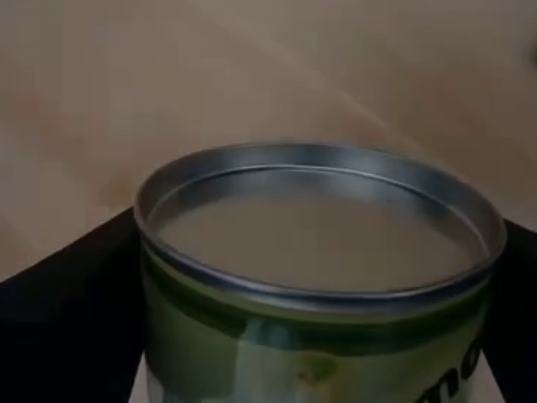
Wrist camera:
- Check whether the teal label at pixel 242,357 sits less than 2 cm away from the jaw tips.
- nope
